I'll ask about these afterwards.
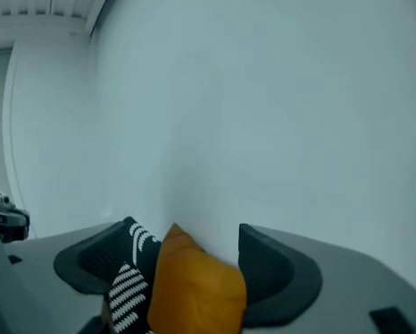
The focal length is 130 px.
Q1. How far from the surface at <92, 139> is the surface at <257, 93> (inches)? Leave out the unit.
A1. 59.3

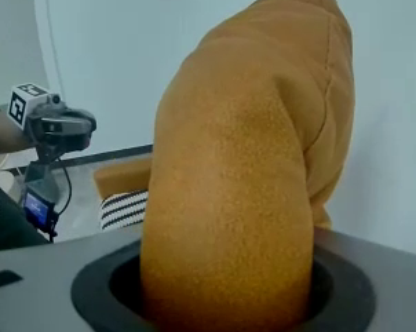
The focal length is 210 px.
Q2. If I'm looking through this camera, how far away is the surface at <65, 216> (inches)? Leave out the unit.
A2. 52.4

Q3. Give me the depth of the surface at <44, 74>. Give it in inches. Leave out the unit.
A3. 47.0

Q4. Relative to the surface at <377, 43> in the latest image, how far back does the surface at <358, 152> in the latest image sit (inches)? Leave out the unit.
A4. 4.3

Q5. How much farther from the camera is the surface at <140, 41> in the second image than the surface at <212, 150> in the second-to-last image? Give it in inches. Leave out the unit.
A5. 36.1

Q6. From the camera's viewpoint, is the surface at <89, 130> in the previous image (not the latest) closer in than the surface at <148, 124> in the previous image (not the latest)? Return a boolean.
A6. False

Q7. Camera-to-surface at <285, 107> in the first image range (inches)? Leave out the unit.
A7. 9.2

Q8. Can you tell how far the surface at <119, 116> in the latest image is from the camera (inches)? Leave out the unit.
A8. 61.7

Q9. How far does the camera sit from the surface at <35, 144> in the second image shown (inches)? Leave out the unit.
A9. 13.7

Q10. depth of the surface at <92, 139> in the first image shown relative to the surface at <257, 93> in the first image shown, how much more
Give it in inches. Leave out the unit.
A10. 31.3

